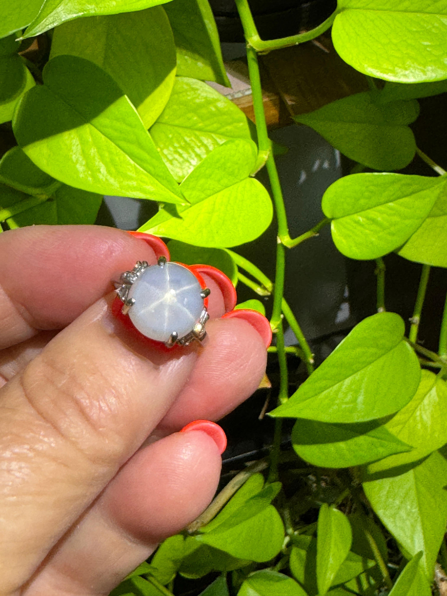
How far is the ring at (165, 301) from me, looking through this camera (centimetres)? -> 12.8 centimetres
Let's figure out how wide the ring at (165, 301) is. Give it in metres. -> 0.018 metres
